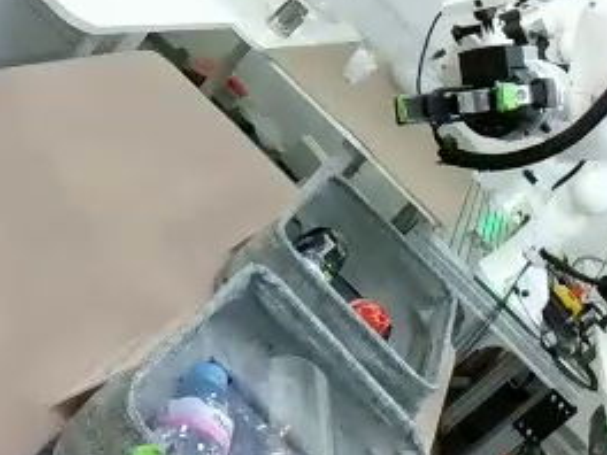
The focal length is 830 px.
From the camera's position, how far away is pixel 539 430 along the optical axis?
204.2 cm

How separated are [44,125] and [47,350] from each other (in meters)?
0.291

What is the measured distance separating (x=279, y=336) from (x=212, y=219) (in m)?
0.231

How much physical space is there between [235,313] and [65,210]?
17.3 centimetres

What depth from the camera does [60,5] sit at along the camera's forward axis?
41.06 inches

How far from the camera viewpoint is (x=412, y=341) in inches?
38.45

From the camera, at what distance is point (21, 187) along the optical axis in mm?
678

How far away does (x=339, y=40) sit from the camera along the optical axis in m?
2.484

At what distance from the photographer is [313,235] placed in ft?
3.067

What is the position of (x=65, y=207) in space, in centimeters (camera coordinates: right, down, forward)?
(-20.6, -1.7, 70.4)

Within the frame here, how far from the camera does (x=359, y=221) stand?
1.003 meters

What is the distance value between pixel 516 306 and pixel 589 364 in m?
0.298

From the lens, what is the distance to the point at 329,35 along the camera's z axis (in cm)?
242.8

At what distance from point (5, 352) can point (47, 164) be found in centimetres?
24.6

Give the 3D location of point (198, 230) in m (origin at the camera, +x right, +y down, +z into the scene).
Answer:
(-0.107, 0.003, 0.848)

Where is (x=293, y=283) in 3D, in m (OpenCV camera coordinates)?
(-0.009, 0.050, 0.744)

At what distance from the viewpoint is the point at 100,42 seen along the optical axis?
1210 millimetres

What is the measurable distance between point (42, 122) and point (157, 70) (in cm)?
32.7
